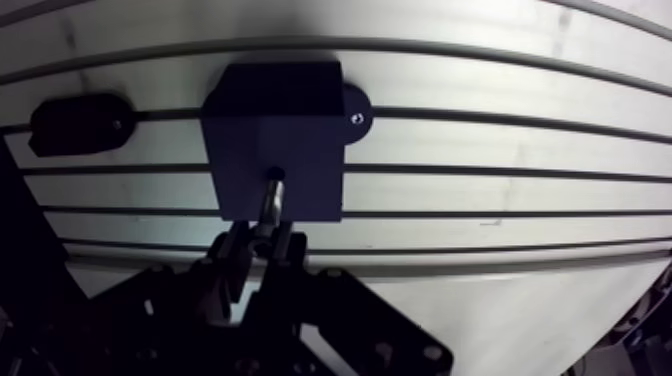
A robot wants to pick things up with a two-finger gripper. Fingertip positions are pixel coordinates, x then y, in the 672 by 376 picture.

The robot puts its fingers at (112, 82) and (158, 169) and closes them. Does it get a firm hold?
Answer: No

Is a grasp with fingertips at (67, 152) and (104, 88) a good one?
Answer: No

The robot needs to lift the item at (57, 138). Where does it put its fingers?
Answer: [[60, 81], [90, 162]]

